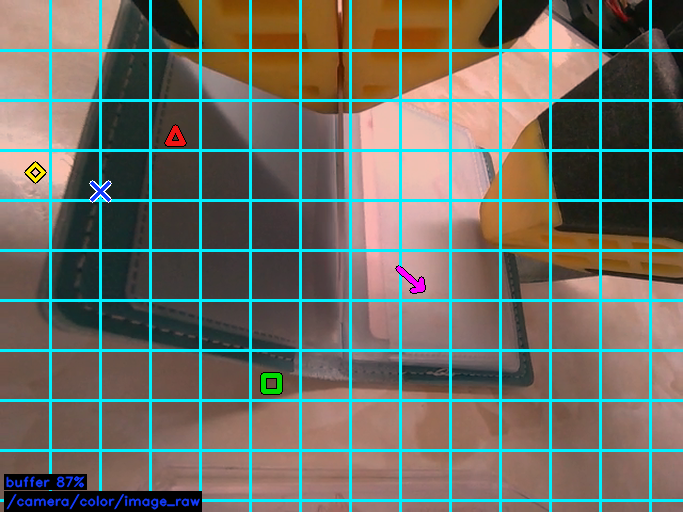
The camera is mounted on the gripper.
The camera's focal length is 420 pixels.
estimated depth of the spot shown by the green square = 10.9 centimetres
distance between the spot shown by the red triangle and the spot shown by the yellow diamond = 3.3 centimetres
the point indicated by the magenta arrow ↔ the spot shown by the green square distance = 5.6 centimetres
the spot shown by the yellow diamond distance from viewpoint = 9.9 centimetres
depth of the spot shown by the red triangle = 10.9 centimetres
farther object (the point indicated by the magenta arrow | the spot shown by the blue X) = the point indicated by the magenta arrow
